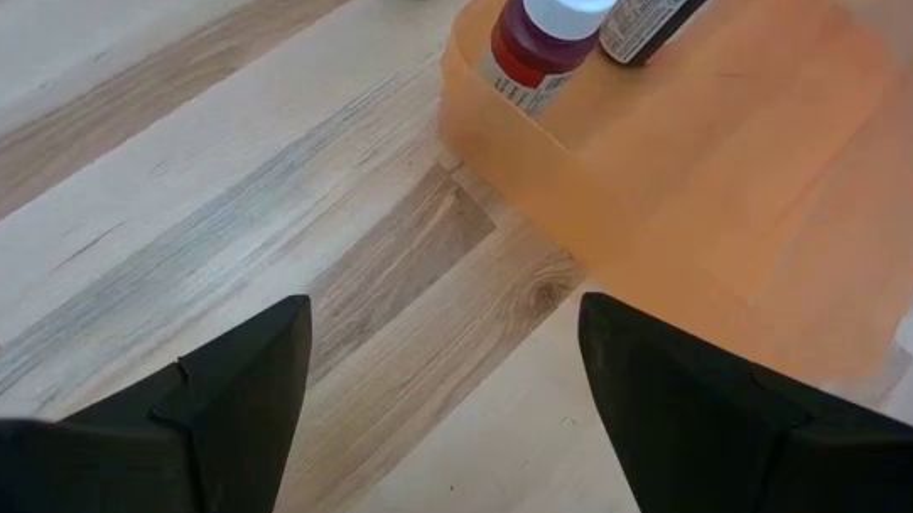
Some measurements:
(1) Up or down, in the image from the gripper's camera, to point the fingers at the red bottle seen at column 556, row 9?
Solution: up
(2) Determine the axial distance between the fingertips and the red bottle seen at column 556, row 9. Give it in metres.
Solution: 0.087
(3) Sideways distance, fingertips to the red bottle seen at column 556, row 9? Give it in metres. Use signs: + is right.
Solution: +0.038
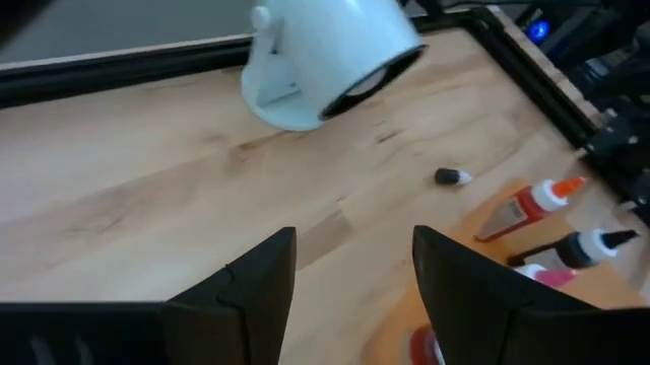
(4) Up or down, in the image from the gripper's camera, to point the fingers at the white cylinder seen at column 350, row 42?
Solution: up
(5) Determine the axial distance between the fingertips and the white cap seen at column 549, row 202. Give it in metres.
Solution: 0.181
(6) Sideways distance, fingertips to the white cap seen at column 549, row 202? Give it in metres. Use signs: + is right.
Solution: +0.194
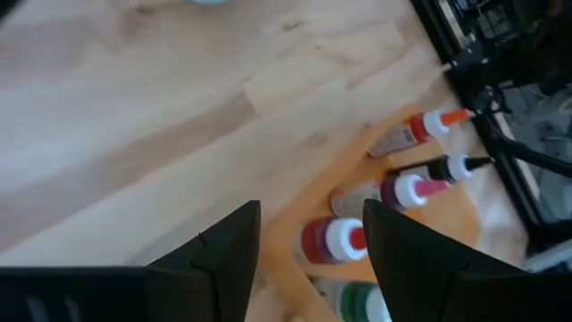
(7) Up or down, in the image from the gripper's camera, to point the fingers at the white cap seen at column 342, row 224?
Solution: down
(8) Determine the axial distance between the fingertips and the white cap seen at column 342, row 224. Give it in metres.
Solution: 0.071
(9) Sideways distance, fingertips to the white cap seen at column 342, row 224? Give it in metres. Count right as positive.
Solution: +0.026
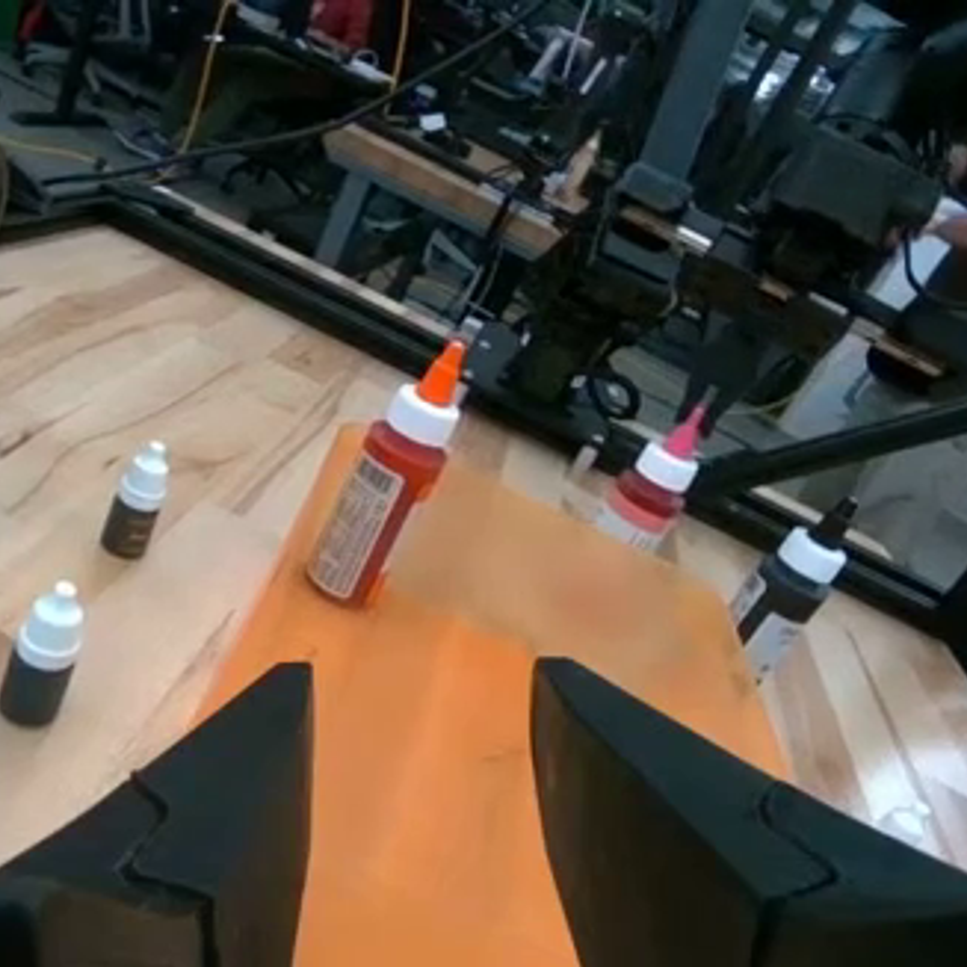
(10) Determine the axial distance between the fingertips and the orange-tipped bottle seen at column 406, row 445. Give it in metres.
Solution: 0.281
